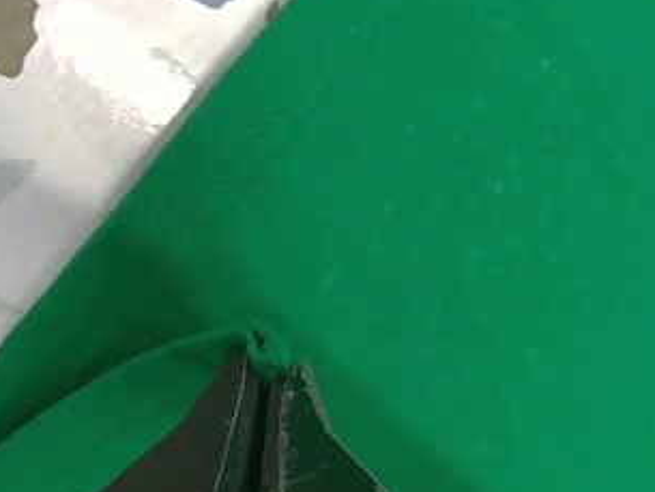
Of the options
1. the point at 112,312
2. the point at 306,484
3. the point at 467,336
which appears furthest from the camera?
the point at 467,336

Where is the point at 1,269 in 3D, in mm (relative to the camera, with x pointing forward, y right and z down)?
(165, -65, 5)

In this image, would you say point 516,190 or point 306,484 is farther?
point 516,190

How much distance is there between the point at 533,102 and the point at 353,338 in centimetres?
7.2

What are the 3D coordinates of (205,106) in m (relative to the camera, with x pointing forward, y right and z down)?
(0.172, -0.025, -0.029)

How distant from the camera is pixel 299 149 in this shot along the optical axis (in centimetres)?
18.4

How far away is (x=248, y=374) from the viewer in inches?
5.09

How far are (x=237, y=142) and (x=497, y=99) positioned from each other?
6.5 centimetres

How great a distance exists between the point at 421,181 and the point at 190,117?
5.9 centimetres

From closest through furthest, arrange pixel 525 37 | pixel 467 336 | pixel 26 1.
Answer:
pixel 26 1 → pixel 525 37 → pixel 467 336

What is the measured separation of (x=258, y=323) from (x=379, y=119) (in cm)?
5.4

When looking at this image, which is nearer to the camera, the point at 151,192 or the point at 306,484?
the point at 306,484

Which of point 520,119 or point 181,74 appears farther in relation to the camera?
point 520,119

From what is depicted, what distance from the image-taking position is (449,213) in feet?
0.673

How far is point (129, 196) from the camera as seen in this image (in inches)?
6.73

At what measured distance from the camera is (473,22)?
19.1 cm

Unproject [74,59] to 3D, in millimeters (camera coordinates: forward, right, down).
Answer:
(159, -49, -36)

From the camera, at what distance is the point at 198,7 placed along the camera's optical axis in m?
0.166

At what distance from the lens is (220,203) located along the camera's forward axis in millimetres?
180

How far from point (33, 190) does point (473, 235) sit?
0.105 m

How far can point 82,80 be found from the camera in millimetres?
161

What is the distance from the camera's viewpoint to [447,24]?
18.9cm
